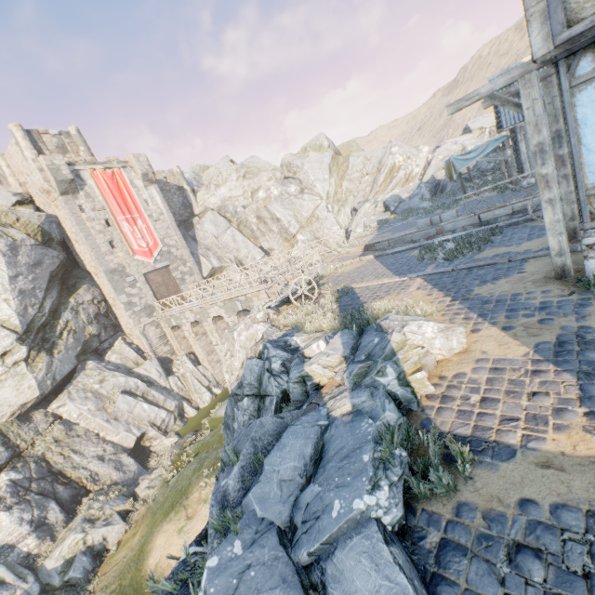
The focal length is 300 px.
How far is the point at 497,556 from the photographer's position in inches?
97.6

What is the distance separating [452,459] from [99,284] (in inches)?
1169

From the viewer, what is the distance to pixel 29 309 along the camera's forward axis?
2025 centimetres

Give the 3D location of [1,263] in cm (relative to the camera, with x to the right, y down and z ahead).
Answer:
(-1972, -226, 1981)

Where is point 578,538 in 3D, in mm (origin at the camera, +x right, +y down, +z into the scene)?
(2256, 1935, 2387)

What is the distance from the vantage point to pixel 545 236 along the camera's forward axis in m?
8.73

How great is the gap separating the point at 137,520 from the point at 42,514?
4.97 meters

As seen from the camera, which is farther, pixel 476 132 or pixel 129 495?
pixel 476 132

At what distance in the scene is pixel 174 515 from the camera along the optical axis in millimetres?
14234

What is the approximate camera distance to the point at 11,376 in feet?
62.1

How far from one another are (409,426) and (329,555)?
182 cm

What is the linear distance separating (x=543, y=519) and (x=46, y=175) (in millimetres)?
31726

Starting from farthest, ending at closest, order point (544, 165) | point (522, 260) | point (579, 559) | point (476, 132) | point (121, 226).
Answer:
point (476, 132) > point (121, 226) > point (522, 260) > point (544, 165) > point (579, 559)

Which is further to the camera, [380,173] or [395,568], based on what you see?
[380,173]

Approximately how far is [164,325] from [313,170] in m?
25.7

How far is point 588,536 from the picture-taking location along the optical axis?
7.79ft

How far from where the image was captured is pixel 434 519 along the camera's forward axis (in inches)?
115

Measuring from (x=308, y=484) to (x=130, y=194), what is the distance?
103ft

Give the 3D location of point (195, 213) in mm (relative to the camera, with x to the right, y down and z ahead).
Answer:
(-12693, -10491, 37094)

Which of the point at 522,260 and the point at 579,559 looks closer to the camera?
the point at 579,559

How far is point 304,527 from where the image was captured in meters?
3.07

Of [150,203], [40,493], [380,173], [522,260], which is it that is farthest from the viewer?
[380,173]

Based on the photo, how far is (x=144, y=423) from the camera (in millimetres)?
22266
